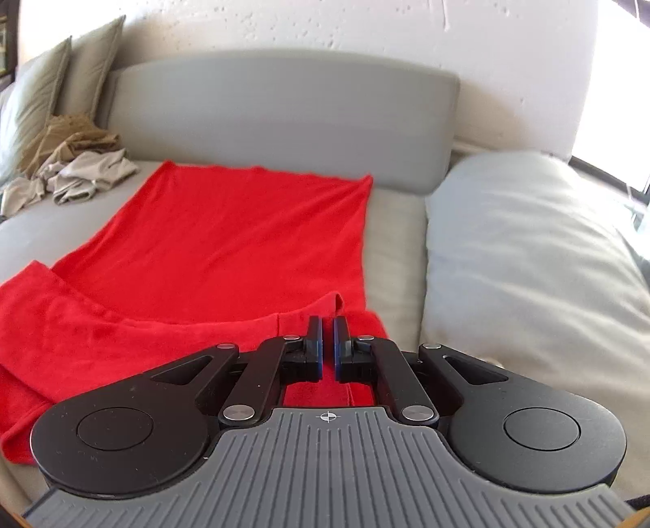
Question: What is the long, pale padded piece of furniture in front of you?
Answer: A sofa

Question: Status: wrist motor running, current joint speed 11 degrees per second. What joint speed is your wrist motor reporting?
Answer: My wrist motor is reporting a joint speed of 11 degrees per second.

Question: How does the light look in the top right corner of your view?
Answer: Very bright and overexposed

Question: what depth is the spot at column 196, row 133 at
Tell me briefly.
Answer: Estimated at 55.5 centimetres.

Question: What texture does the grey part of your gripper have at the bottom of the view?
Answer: It has a row of parallel raised ridges running along it.

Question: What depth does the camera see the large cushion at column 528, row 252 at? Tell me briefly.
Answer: Looks like 26.9 centimetres.

